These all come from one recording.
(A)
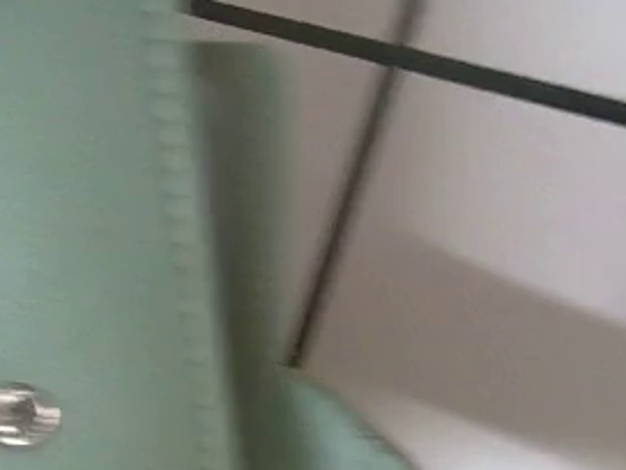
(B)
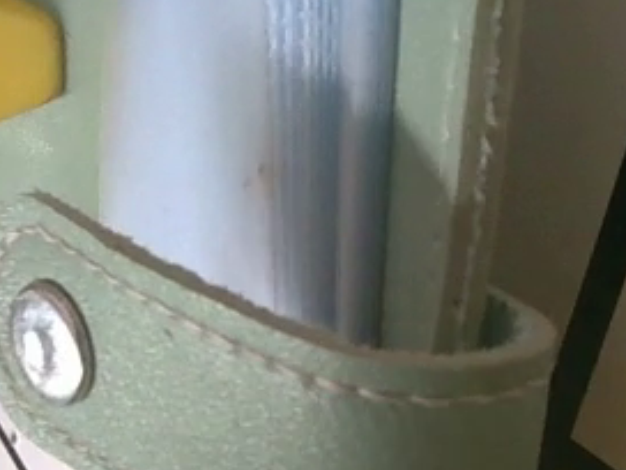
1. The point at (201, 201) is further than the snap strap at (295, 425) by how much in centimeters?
4.0 centimeters
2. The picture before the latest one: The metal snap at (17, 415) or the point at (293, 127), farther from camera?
the point at (293, 127)
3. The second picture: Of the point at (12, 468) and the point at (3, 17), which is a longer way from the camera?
the point at (12, 468)
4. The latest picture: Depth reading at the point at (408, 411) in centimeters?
5.4 centimeters
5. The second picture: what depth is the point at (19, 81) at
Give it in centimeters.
15.2 centimeters
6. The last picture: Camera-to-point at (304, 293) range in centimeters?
7.6 centimeters
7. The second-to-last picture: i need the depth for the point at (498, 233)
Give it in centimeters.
15.1 centimeters
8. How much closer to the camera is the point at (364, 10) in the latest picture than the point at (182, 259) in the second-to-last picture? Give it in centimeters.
4.2 centimeters
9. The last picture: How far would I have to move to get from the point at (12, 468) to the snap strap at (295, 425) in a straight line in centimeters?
19.4 centimeters
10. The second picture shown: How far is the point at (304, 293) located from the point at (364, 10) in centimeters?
2.4 centimeters
